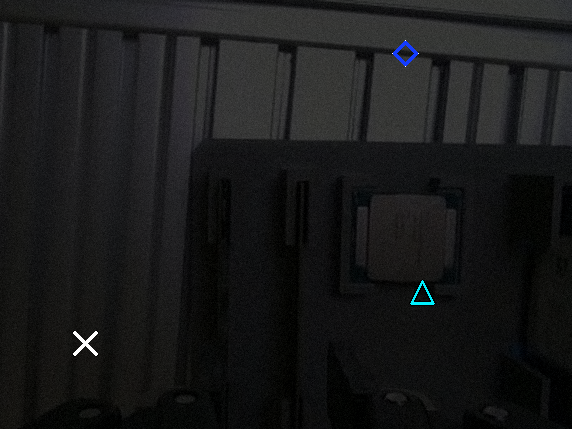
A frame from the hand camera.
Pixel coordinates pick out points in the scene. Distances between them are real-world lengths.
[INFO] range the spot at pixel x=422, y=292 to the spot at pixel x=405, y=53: 124 mm
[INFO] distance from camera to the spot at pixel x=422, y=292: 293 mm
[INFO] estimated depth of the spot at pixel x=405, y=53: 293 mm
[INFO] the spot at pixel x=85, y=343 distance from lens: 284 mm
